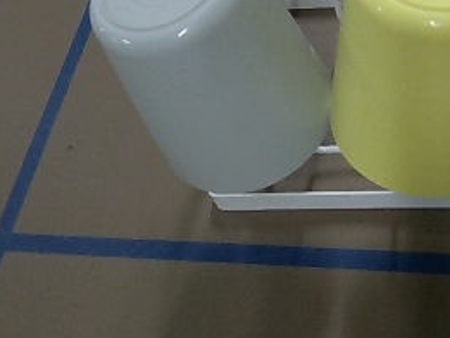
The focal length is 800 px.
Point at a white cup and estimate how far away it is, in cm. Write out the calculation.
Pixel: (226, 83)
Edge pixels: (136, 107), (284, 9)
Span in the image = sqrt((284 - 136)^2 + (107 - 9)^2) = 178 px
True span ≈ 6.1 cm
Distance from the camera = focal length * true span / span in the image = 800 * 6.1 / 178 = 27.4 cm
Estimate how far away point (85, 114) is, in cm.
44.9
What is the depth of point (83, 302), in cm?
38.1
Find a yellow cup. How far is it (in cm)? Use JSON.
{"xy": [433, 66], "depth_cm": 24.6}
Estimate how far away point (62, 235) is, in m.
0.405
